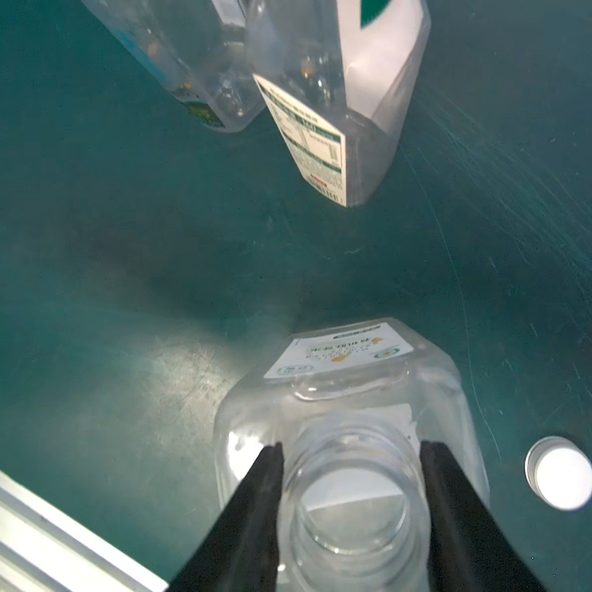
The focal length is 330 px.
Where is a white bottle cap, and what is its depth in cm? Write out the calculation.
Position in the image: (559, 469)
Edge pixels: (538, 495), (582, 451)
Apparent size = sqrt((582 - 538)^2 + (495 - 451)^2) = 62 px
Real size: about 4.1 cm
Depth = focal length * real size / apparent size = 330 * 4.1 / 62 = 21.8 cm
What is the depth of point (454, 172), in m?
0.247
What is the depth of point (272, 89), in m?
0.132
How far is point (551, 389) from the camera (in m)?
0.236
